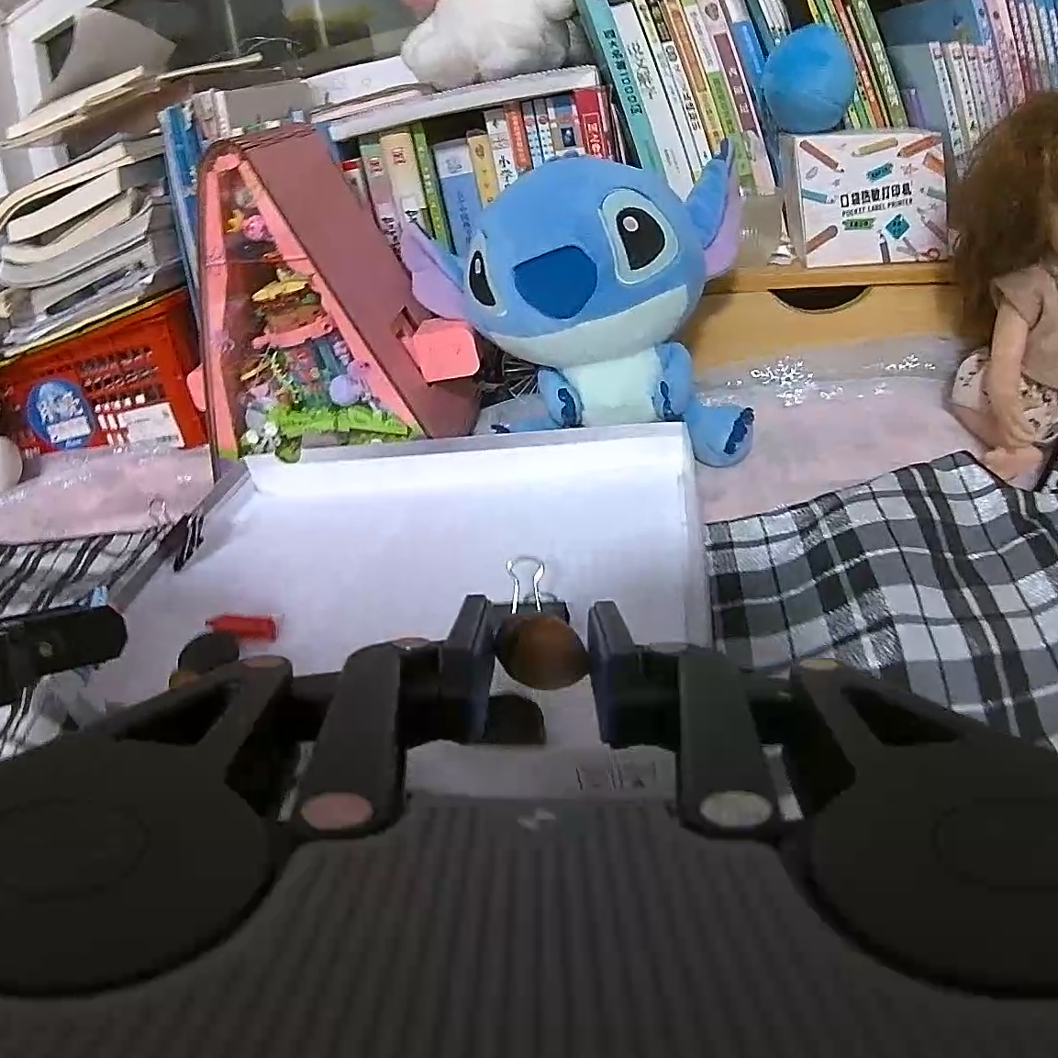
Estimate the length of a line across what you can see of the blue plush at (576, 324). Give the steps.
Real span ≈ 16.0 cm
Opposite edges: (567, 157), (582, 425)
Span in the image = √((582 - 567)² + (425 - 157)²) = 268 px
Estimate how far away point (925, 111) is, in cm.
41.1
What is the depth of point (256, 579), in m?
0.361
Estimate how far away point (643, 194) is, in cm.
35.9
